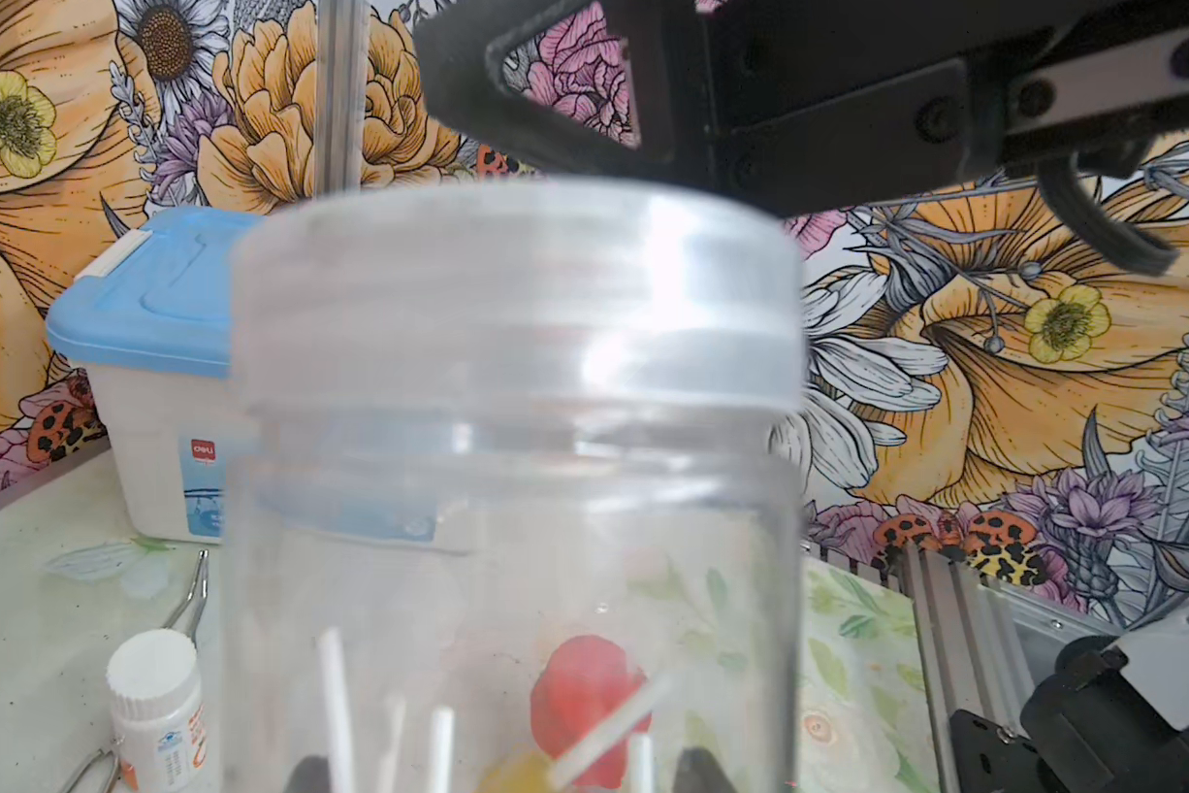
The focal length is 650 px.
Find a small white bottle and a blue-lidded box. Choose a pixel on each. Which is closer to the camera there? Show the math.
Small white bottle: pixel (156, 699), depth ≈ 33.3 cm
Blue-lidded box: pixel (144, 311), depth ≈ 43.2 cm
Depths: 33.3 < 43.2
Closer: small white bottle
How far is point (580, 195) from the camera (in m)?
0.050
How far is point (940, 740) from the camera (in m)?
0.495
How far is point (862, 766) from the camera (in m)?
0.469
